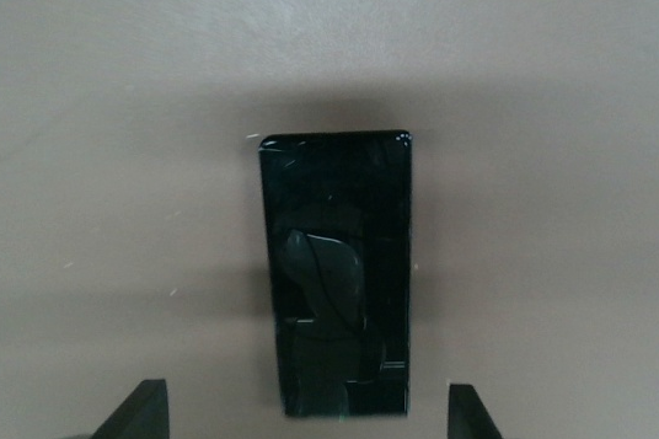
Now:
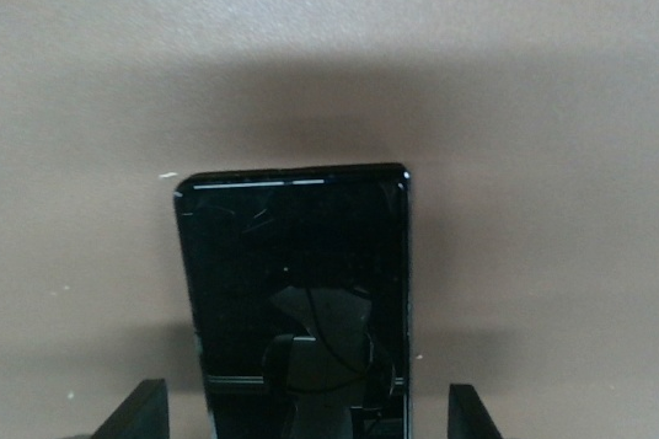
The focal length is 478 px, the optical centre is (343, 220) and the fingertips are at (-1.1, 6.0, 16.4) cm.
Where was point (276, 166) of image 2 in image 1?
[324, 131]
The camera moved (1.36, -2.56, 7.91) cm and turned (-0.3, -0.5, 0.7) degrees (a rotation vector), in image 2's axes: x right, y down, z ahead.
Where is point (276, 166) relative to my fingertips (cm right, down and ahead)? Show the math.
Match in image 1: (324, 131)
Lens distortion: small
Without the rotation = (324, 131) rotated by (0.3, 0.5, -0.7) degrees = (327, 129)
Parallax in x = 327 − 276 = 51 px
Pixels from centre = 327 − 343 = -16 px
Depth = (focal length × move right − pixels from centre × move ahead) ÷ parallax = (478 × 1.36 − (-16) × 7.91) ÷ 51 = (650.08 − (-126.56)) ÷ 51 = 776.64 ÷ 51 = 15.2 cm
Right of the camera = (x − centre x) × depth ÷ focal length = (276 − 343) × 15.2 ÷ 478 = -2.1 cm
Down from the camera = (y − centre y) × depth ÷ focal length = (166 − 220) × 15.2 ÷ 478 = -1.7 cm
Offset = (right, down, depth) − fingertips = (-2.1, -1.7, 15.2) − (-1.1, 6.0, 16.4) = (-1.0, -7.7, -1.2) cm
Is that point where the fingertips would close? no
